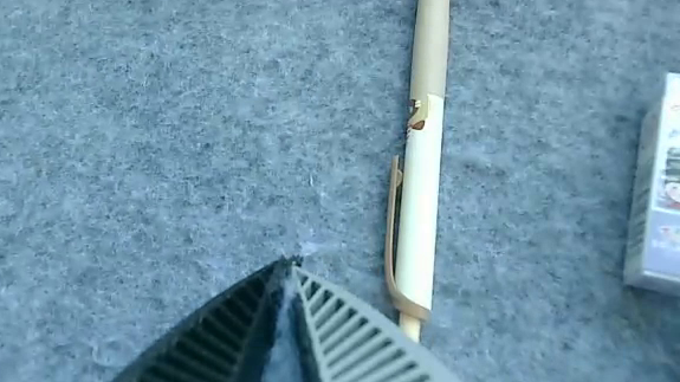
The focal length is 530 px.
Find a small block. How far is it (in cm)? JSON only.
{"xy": [656, 189], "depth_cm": 14.3}
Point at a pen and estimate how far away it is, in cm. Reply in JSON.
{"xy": [420, 137], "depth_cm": 16.4}
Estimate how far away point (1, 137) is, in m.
0.197
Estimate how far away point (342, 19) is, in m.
0.192
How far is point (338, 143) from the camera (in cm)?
17.7
